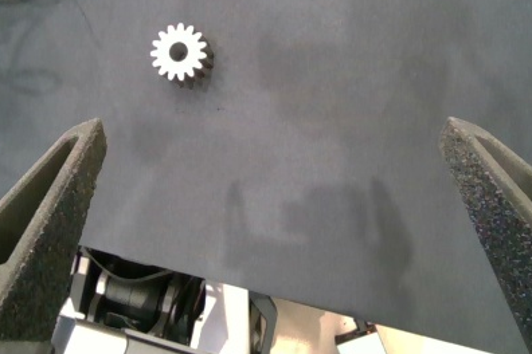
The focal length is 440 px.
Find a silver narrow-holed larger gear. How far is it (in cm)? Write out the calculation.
Location: (180, 52)
Edge pixels: (162, 31), (199, 77)
Size in the image = sqrt((199 - 162)^2 + (77 - 31)^2) = 59 px
Actual size ≈ 4.2 cm
Depth = focal length * actual size / size in the image = 440 * 4.2 / 59 = 31.3 cm
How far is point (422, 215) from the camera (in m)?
0.301
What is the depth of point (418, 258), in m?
0.300
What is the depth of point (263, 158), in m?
0.325
